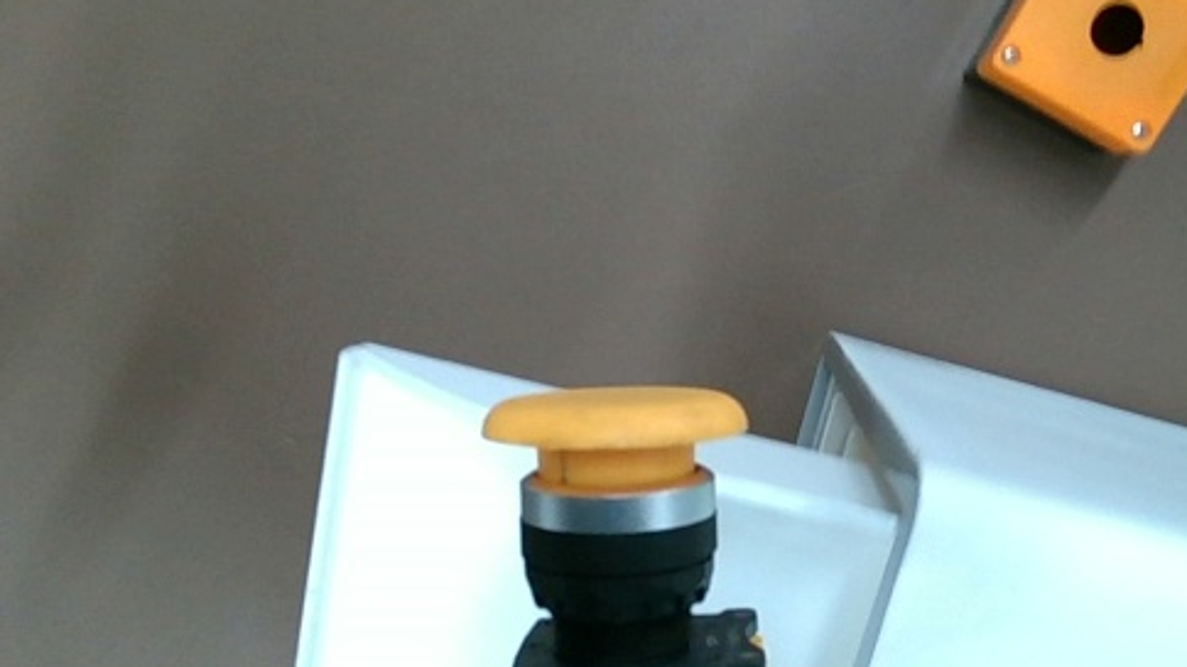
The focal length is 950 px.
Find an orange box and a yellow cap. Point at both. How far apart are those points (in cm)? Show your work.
Orange box: at (1114, 25), depth ≈ 39.5 cm
Yellow cap: at (602, 437), depth ≈ 13.8 cm
Difference across the image ≈ 25.4 cm
Depth difference = 39.5 - 13.8 = 25.7 cm
Distance = sqrt(difference across the image^2 + depth difference^2) = sqrt(25.4^2 + 25.7^2) = 36.1 cm
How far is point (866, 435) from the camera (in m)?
0.30
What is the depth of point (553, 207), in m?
0.48
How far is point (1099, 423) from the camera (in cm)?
40.5
